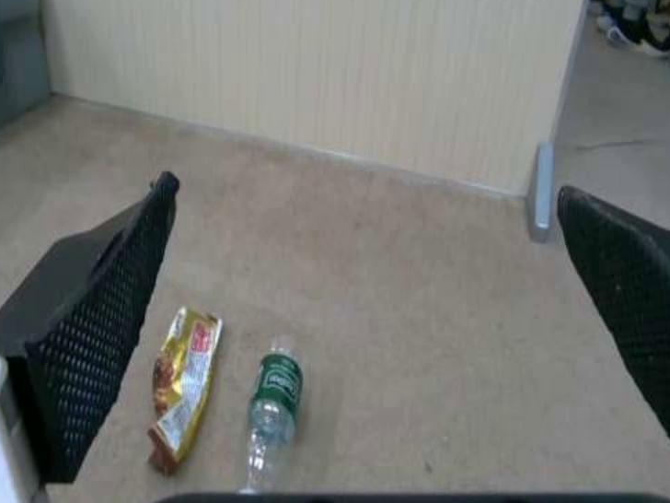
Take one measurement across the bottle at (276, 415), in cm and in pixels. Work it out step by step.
True span: about 5.4 cm
Opposite edges: (248, 411), (295, 419)
Span in pixels = sqrt((295 - 248)^2 + (419 - 411)^2) = 48 px
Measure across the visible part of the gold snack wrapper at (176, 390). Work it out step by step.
True span: about 7.0 cm
Opposite edges: (152, 386), (207, 397)
Span in pixels = sqrt((207 - 152)^2 + (397 - 386)^2) = 56 px
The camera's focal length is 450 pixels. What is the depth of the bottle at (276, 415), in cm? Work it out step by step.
Distance from the camera = focal length * true span / span in pixels = 450 * 5.4 / 48 = 50.6 cm
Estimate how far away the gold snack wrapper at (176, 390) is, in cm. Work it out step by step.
Distance from the camera = focal length * true span / span in pixels = 450 * 7.0 / 56 = 56.2 cm
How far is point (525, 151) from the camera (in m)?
1.028
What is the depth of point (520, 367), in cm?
68.0
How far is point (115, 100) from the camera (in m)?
1.178
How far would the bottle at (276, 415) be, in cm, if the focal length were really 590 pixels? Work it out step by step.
Distance from the camera = focal length * true span / span in pixels = 590 * 5.4 / 48 = 66.4 cm
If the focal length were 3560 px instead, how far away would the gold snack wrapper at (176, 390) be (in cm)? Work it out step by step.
Distance from the camera = focal length * true span / span in pixels = 3560 * 7.0 / 56 = 445.0 cm
